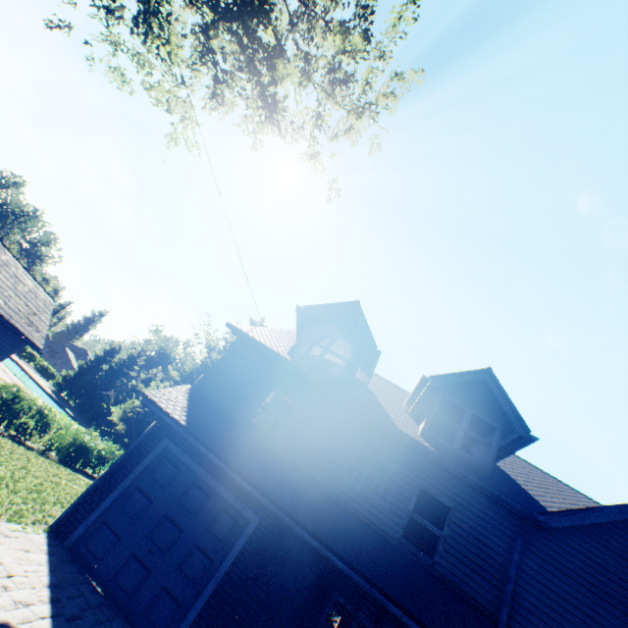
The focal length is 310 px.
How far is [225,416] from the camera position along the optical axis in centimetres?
936

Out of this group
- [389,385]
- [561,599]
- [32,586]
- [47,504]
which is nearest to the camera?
[32,586]

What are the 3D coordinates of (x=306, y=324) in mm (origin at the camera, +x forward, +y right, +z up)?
(12352, -289, -405)

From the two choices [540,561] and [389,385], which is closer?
[540,561]

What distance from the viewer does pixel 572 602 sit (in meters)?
7.10

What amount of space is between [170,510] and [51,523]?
8.85 feet

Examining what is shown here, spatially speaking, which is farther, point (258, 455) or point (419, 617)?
point (258, 455)

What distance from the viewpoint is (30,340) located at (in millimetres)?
16484

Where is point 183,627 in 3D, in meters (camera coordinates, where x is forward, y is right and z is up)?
(6.61, -2.76, -6.60)

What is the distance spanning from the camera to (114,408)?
36.7 metres

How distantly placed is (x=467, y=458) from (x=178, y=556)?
8011mm

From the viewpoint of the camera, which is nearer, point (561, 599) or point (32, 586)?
point (32, 586)

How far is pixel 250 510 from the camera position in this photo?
796cm

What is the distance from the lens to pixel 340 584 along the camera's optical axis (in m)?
7.14

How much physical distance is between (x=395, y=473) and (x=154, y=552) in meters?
6.26

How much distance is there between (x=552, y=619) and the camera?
272 inches

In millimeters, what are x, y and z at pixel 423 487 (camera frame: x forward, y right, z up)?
(8445, 2943, -4658)

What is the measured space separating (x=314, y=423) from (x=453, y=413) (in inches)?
247

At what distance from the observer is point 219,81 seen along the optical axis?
8.09 m

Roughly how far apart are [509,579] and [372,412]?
470 centimetres

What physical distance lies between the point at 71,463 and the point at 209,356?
21830 millimetres

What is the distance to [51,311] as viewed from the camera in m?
18.7

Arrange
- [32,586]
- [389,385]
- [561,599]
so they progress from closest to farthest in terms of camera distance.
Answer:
[32,586]
[561,599]
[389,385]
